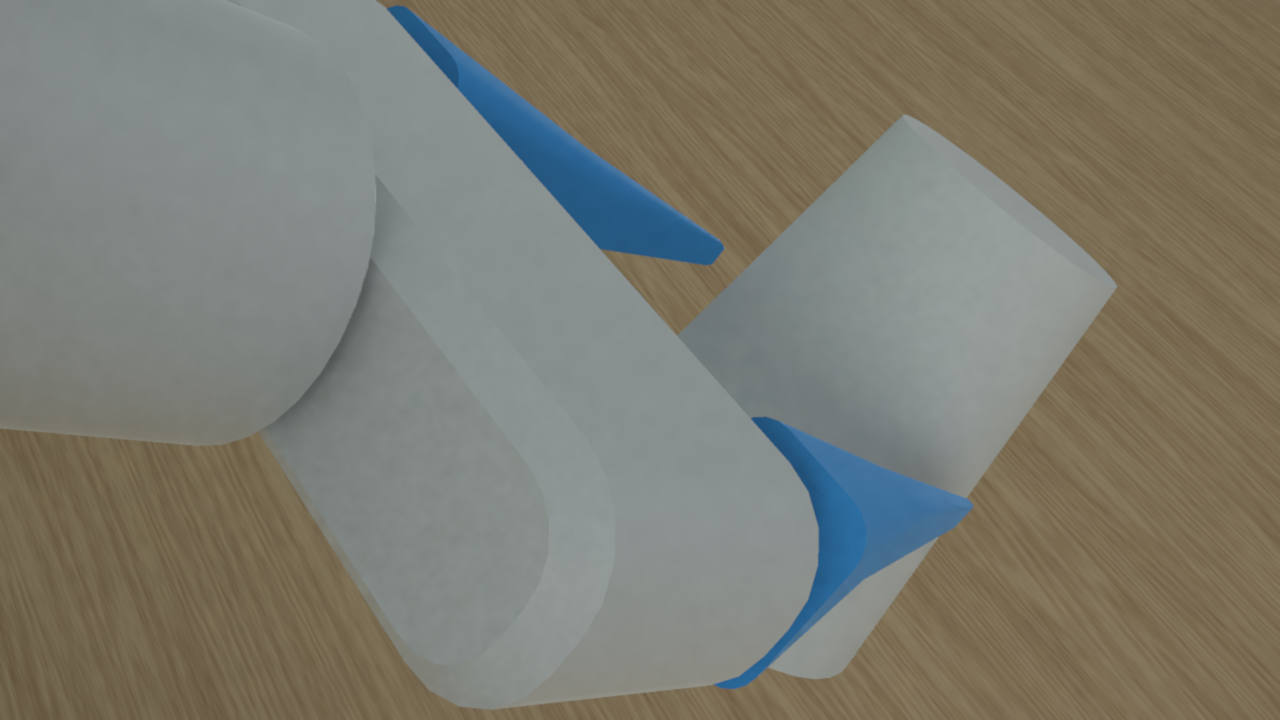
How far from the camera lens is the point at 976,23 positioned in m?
2.62

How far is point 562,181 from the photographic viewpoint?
28.8cm

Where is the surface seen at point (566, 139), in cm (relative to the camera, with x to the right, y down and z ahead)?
(-1.4, -4.3, 28.6)

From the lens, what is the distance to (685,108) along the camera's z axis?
2.25 m

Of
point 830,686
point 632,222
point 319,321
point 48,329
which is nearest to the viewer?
point 48,329

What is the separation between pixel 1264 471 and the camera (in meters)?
1.88

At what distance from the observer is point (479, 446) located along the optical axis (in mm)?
161

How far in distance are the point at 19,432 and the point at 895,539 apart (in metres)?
1.51

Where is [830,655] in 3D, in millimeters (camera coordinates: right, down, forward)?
(41, 64, 318)

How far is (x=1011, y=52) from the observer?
2565 mm

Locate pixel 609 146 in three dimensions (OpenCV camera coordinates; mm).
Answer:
(-45, -312, 2145)

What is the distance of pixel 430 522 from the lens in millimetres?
164

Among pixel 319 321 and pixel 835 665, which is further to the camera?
pixel 835 665

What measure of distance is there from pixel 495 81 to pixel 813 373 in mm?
85

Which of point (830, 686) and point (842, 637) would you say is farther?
point (830, 686)

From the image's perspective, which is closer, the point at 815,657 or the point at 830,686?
the point at 815,657

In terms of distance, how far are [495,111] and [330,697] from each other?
122.8 centimetres

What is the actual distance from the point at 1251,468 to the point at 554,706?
3.260 feet

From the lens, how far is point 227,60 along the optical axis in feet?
0.52

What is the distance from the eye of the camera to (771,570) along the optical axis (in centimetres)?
18.2

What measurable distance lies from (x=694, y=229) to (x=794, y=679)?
4.106ft

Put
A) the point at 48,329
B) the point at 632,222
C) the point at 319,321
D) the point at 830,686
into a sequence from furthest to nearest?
the point at 830,686 > the point at 632,222 > the point at 319,321 > the point at 48,329
